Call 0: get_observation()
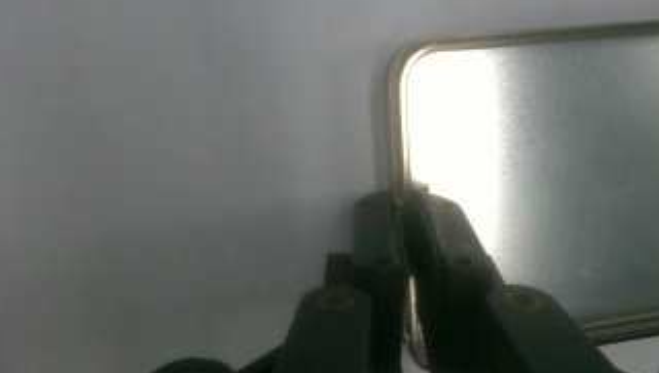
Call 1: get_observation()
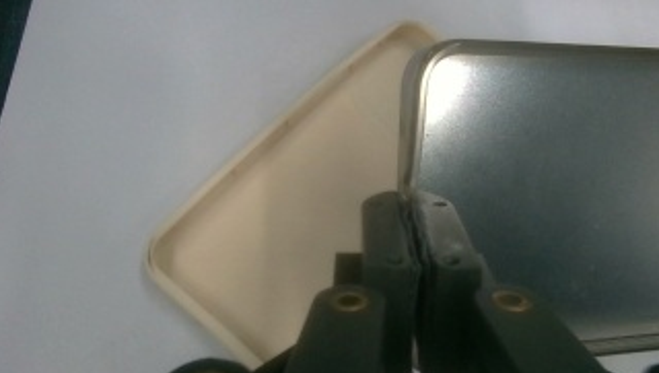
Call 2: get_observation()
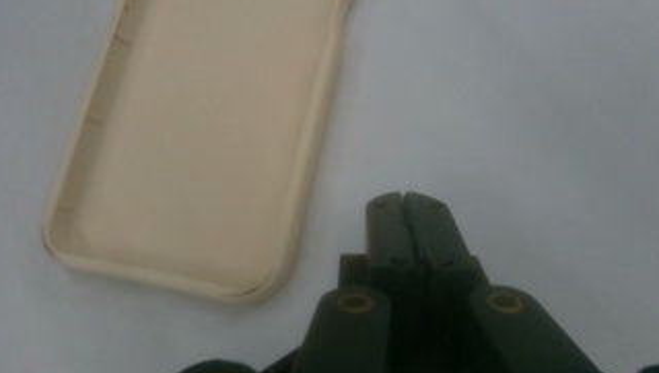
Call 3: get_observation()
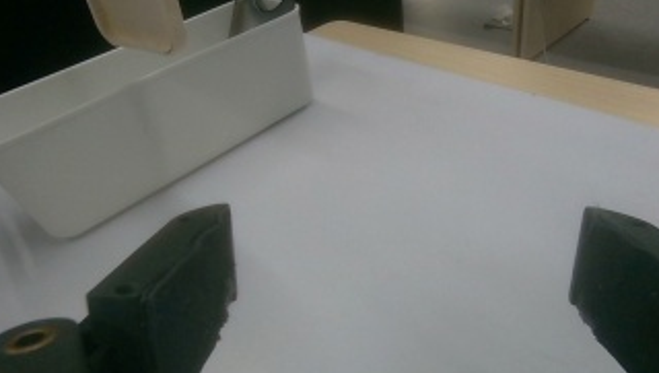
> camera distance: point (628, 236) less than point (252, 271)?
yes
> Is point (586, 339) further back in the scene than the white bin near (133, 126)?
no
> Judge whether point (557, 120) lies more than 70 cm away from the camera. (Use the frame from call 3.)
no
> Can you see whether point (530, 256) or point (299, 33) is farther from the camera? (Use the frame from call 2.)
point (299, 33)
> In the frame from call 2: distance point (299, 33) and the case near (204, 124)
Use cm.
4.6 cm
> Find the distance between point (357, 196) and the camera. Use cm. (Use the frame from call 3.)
33.7 cm
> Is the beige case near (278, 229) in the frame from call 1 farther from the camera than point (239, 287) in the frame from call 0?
yes
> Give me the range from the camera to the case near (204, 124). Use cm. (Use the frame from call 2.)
16.0 cm
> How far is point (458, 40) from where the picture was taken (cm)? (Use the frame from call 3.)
215.5 cm
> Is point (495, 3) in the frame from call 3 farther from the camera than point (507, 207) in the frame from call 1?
yes
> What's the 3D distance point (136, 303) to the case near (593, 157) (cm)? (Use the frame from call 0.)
12.0 cm
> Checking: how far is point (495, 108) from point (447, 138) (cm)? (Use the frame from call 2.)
1.8 cm
